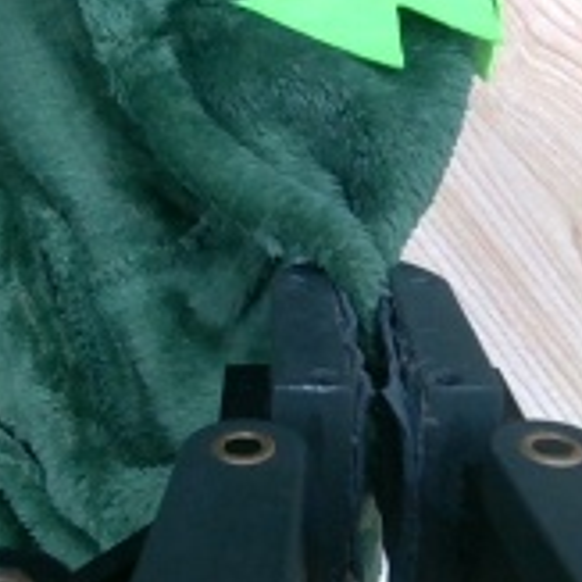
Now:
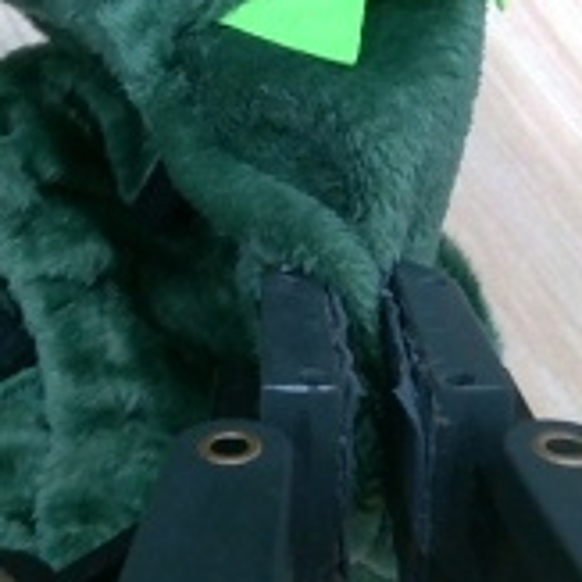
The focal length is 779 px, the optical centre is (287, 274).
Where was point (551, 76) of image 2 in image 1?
hidden
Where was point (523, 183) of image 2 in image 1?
hidden
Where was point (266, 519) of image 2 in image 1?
on the gripper
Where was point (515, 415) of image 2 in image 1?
on the gripper
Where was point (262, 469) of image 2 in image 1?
on the gripper
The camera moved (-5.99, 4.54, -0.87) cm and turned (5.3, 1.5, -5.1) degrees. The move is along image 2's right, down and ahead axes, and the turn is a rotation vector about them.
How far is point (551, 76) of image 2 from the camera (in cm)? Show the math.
Same point in image 1: hidden, so can't triangulate
Estimated depth ~ 23.7 cm
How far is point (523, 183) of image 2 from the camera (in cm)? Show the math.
Same point in image 1: hidden, so can't triangulate
Estimated depth ~ 21.7 cm
